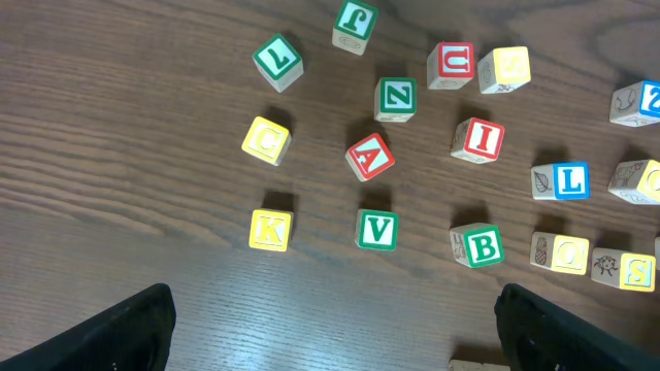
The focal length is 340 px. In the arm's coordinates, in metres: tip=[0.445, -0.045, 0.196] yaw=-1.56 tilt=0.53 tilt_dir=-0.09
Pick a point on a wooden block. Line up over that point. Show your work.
Wooden block: at (356, 25)
Spot straight below the gripper: (317, 239)
Offset right in the image ≈ 0.030 m
Offset up in the image ≈ 0.178 m
Image right, in the arm's axes = (cos(yaw), sin(yaw)) = (cos(-1.56), sin(-1.56)) = (0.011, -1.000)
Image up, in the arm's axes = (-sin(yaw), cos(yaw)) = (1.000, 0.011)
Move = offset right × image right + offset up × image up = 0.030 × (0.011, -1.000) + 0.178 × (1.000, 0.011) = (0.178, -0.028) m
New position = tip + move = (0.445, -0.045) + (0.178, -0.028) = (0.623, -0.073) m
Length of the move = √(0.178² + (-0.028)²) = 0.180 m
Lined up to begin with (within 0.02 m)? 0.180 ≥ 0.02, so no
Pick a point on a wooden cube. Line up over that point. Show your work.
Wooden cube: at (622, 268)
Spot straight below the gripper: (317, 239)
Offset right in the image ≈ 0.253 m
Offset up in the image ≈ -0.021 m
Image right, in the arm's axes = (cos(yaw), sin(yaw)) = (cos(-1.56), sin(-1.56)) = (0.011, -1.000)
Image up, in the arm's axes = (-sin(yaw), cos(yaw)) = (1.000, 0.011)
Move = offset right × image right + offset up × image up = 0.253 × (0.011, -1.000) + (-0.021) × (1.000, 0.011) = (-0.018, -0.253) m
New position = tip + move = (0.445, -0.045) + (-0.018, -0.253) = (0.427, -0.298) m
Length of the move = √((-0.018)² + (-0.253)²) = 0.254 m
Lined up to begin with (within 0.02 m)? 0.254 ≥ 0.02, so no
